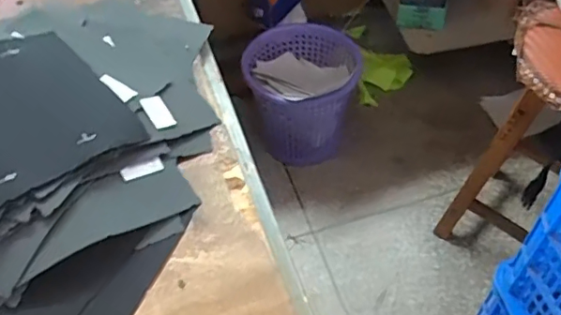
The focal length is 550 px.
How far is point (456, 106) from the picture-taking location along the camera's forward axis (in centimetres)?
165.7

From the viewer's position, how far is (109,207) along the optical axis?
434 mm

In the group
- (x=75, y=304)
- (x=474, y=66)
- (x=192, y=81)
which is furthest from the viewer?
(x=474, y=66)

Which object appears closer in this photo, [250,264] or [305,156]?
[250,264]

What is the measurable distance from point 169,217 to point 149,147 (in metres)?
0.070

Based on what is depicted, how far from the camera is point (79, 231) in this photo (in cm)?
41.3

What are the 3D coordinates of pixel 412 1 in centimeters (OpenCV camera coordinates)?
(37.2, -44.1, 154.1)

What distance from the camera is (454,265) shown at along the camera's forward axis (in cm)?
129.0

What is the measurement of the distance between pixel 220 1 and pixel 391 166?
80.0 cm

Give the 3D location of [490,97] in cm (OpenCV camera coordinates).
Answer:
(63.4, -18.0, 165.1)

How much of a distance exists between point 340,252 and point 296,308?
926mm

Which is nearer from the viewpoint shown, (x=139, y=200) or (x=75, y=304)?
(x=75, y=304)

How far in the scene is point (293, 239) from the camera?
136.6 centimetres

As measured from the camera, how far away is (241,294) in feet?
1.342

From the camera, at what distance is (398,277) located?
1.281 m

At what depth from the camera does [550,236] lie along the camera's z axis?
0.742 metres

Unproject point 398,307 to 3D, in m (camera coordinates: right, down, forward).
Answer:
(0.266, 0.340, 1.233)

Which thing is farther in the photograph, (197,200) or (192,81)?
(192,81)

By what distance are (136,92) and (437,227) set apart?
0.983 meters

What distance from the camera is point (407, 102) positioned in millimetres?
1686

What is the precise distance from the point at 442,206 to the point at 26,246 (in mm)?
1145

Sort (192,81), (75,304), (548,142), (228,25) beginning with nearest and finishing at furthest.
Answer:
1. (75,304)
2. (192,81)
3. (548,142)
4. (228,25)

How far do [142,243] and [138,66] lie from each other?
204mm
